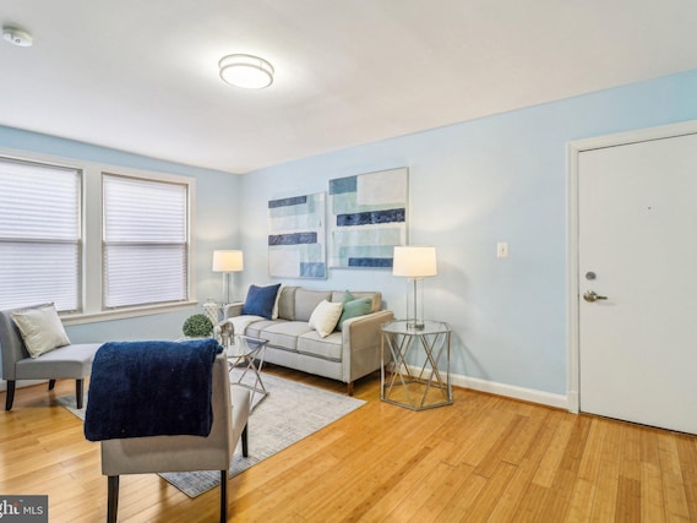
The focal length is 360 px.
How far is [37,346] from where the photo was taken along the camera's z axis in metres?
2.95

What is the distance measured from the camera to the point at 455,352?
3.34m

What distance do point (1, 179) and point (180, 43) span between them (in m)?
2.72

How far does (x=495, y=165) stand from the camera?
10.2ft

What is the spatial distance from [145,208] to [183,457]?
11.9 feet

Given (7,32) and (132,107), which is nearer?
(7,32)

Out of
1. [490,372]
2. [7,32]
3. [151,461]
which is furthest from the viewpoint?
[490,372]

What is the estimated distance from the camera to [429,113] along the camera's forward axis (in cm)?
307

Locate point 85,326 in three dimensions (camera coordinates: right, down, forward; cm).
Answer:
(-282, 69, 387)

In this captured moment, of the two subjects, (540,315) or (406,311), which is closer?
(540,315)

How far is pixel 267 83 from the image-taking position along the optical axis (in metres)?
2.39

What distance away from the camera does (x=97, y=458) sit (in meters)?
2.22

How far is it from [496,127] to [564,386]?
2.22m

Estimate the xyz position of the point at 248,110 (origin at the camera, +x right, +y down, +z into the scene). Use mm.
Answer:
(-844, -1273, 3021)

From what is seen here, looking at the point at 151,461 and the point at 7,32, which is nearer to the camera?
the point at 151,461

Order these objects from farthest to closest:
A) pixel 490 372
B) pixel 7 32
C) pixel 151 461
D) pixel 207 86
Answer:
pixel 490 372 → pixel 207 86 → pixel 7 32 → pixel 151 461

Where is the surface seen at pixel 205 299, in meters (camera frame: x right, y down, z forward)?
(-1.98, 0.52, 4.97)

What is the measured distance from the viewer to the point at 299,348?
11.4 ft

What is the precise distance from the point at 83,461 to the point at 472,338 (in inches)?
117

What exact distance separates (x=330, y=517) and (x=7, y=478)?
1842 millimetres

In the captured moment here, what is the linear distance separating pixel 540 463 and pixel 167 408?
207cm

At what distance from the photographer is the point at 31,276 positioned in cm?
358

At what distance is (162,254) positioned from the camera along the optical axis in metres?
4.58
